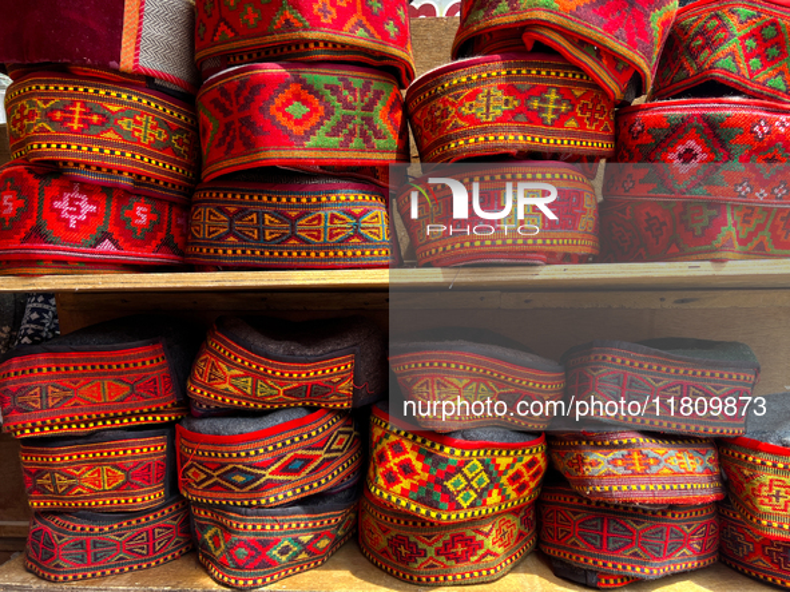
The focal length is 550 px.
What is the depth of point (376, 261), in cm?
48.0
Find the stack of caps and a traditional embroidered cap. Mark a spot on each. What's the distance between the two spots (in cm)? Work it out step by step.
Stack of caps: at (276, 442), depth ≈ 49.2 cm
Traditional embroidered cap: at (302, 120), depth ≈ 45.6 cm
Difference in the image plane ≈ 28.0 cm
Depth difference = 49.2 - 45.6 = 3.6 cm
Distance = sqrt(difference in the image plane^2 + depth difference^2) = sqrt(28.0^2 + 3.6^2) = 28.2 cm
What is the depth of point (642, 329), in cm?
62.5
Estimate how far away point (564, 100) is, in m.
0.452
